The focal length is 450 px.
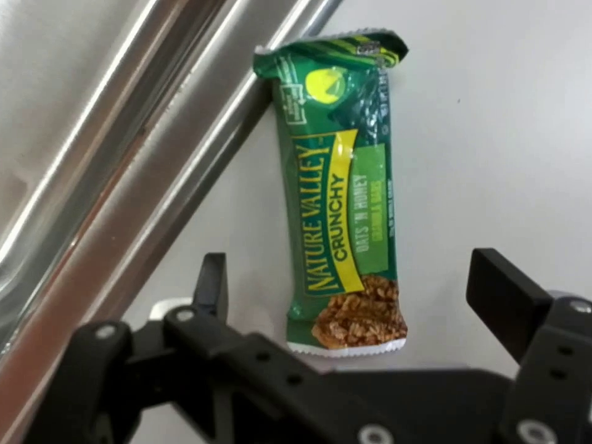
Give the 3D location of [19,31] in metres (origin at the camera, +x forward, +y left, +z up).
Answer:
(0.246, 0.157, 0.108)

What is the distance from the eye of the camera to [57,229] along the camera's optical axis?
269 mm

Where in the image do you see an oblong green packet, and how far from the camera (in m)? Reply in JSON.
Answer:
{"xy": [340, 197], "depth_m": 0.183}

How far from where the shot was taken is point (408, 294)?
0.732 ft

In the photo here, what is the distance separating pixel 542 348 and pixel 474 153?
0.399ft

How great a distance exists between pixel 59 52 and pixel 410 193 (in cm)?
21.0

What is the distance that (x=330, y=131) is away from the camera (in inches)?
6.83

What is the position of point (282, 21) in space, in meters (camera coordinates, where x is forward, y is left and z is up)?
(0.175, 0.006, 0.077)

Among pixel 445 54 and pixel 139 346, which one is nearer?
pixel 139 346

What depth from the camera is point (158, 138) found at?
0.183m

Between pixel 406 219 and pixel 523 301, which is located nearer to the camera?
pixel 523 301

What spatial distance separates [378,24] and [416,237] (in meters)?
0.093

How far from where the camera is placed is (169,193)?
19.1 cm

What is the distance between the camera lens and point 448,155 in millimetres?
201

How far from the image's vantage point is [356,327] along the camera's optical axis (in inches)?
7.95

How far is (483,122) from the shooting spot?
198mm

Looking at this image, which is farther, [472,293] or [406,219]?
[406,219]

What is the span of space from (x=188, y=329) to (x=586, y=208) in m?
0.194
